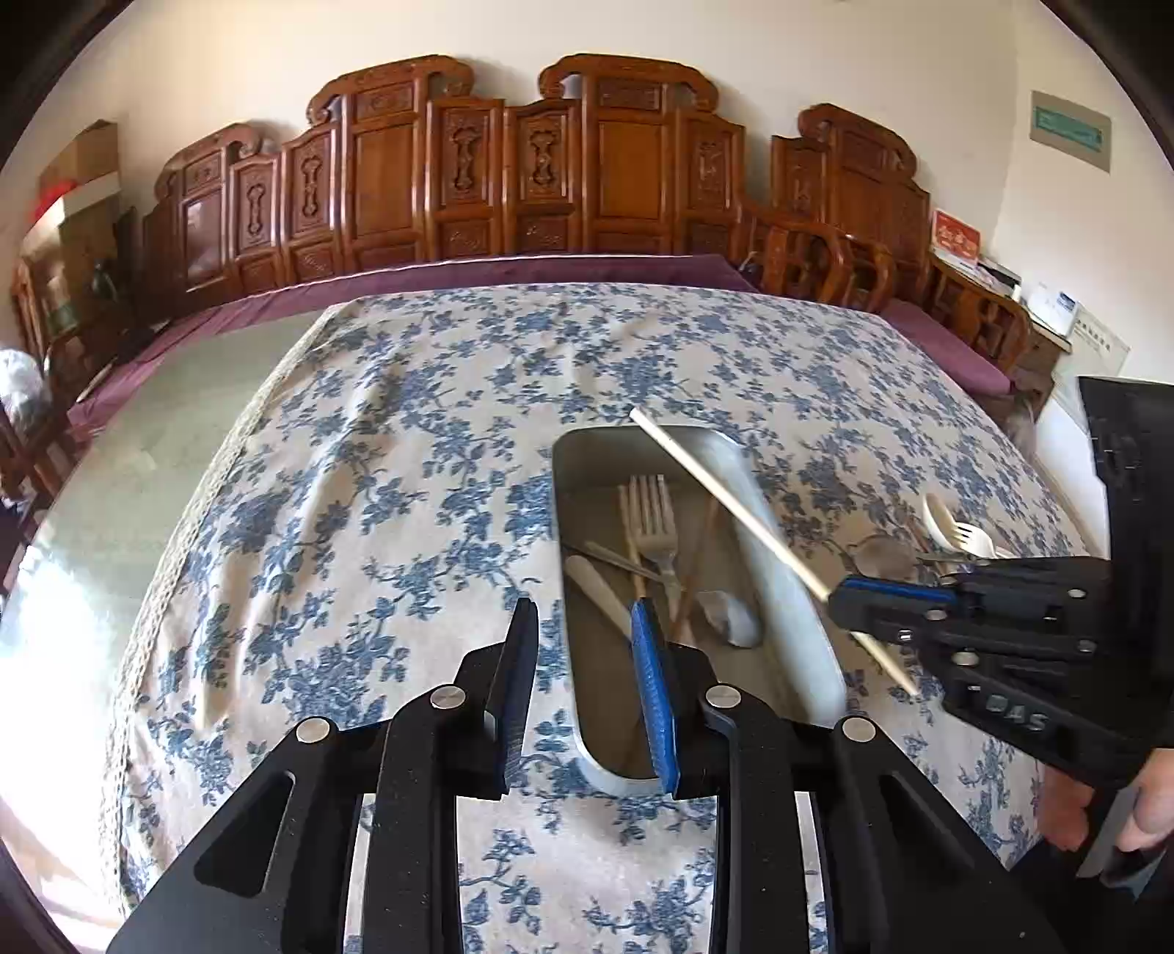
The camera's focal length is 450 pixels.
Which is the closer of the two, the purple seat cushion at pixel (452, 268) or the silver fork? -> the silver fork
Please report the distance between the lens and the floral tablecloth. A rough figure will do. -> 12 inches
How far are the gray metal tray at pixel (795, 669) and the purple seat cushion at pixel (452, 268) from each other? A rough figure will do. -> 46 inches
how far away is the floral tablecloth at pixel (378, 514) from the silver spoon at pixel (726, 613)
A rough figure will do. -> 10 inches
